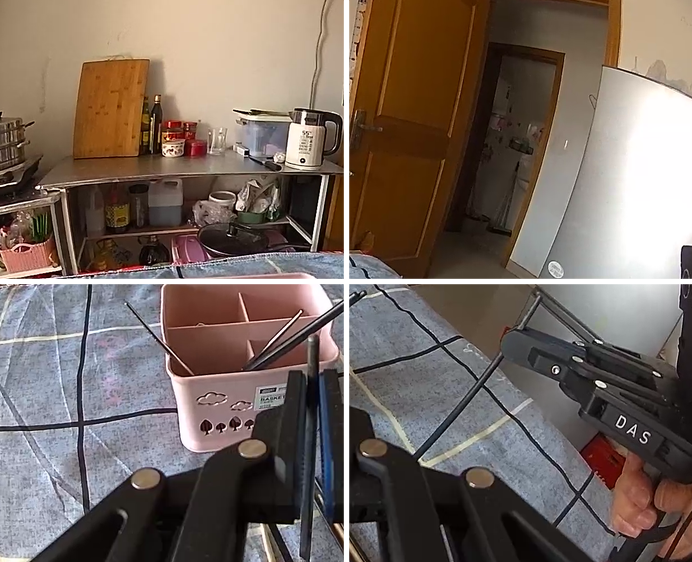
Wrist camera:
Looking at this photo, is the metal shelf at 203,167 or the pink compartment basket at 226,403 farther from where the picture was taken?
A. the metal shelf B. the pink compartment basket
A
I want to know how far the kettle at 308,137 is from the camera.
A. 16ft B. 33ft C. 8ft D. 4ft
D
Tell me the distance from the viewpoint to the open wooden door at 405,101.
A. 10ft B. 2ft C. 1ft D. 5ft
D
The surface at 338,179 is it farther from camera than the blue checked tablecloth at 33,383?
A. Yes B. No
A
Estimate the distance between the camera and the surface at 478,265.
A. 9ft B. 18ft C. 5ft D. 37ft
A
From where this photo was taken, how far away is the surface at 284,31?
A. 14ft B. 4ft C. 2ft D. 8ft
B
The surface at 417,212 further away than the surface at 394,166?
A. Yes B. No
A
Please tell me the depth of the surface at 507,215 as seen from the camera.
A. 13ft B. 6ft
A
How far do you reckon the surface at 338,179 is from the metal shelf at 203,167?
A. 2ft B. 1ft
A
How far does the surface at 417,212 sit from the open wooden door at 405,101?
2ft
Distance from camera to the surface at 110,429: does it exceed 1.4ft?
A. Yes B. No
B
